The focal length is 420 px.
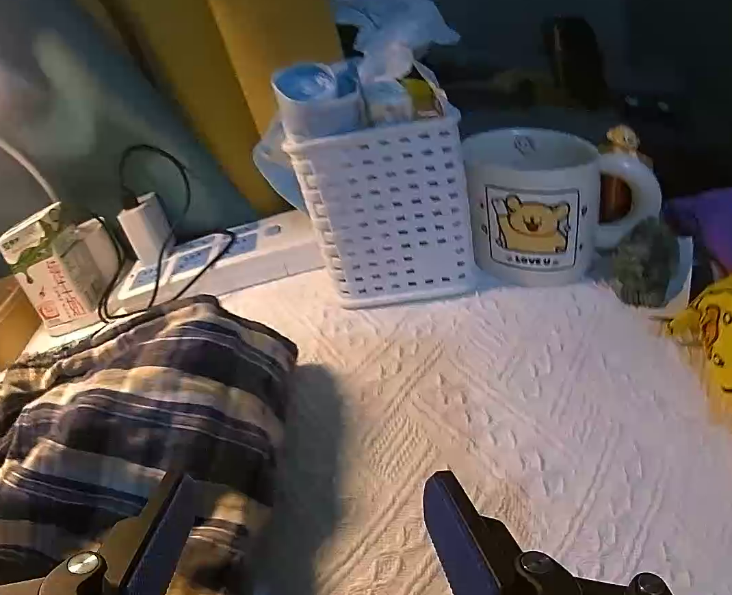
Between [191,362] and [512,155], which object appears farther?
[512,155]

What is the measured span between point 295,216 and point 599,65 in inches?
22.22

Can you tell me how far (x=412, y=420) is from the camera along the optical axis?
0.649 feet

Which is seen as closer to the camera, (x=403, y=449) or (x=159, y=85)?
(x=403, y=449)

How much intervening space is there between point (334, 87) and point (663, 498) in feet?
0.801

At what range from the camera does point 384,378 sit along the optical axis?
22.3cm

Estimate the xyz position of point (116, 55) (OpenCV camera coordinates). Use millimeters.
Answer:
(-165, -183, 228)

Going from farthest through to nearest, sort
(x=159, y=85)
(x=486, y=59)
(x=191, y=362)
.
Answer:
(x=486, y=59) > (x=159, y=85) > (x=191, y=362)

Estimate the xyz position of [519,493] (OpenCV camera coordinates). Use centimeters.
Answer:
(6.7, 7.8, 15.6)

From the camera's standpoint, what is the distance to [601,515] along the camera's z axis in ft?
0.454

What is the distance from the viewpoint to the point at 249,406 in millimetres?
172

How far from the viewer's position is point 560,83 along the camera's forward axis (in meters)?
0.575

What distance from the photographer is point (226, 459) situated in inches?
5.96

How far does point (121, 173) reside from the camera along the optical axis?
1.003ft

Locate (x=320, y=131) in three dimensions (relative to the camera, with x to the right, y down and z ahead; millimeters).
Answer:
(-21, -87, 209)

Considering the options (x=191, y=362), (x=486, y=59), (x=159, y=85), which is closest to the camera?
(x=191, y=362)

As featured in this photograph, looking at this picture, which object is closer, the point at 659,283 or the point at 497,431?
the point at 497,431

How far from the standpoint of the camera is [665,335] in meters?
0.207

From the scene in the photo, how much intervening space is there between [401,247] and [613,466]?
0.165 m

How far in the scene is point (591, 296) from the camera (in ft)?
0.800

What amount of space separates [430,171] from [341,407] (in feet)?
0.440

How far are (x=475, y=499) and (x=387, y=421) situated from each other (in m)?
0.060

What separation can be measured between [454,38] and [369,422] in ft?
0.931
